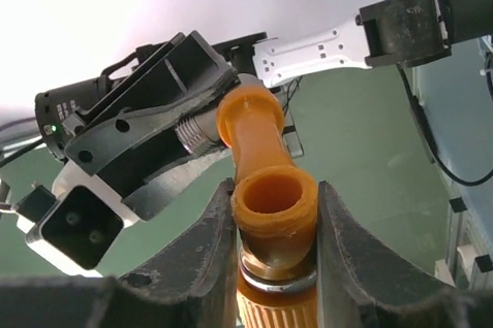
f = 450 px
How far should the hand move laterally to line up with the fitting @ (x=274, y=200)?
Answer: Left: 0.2cm
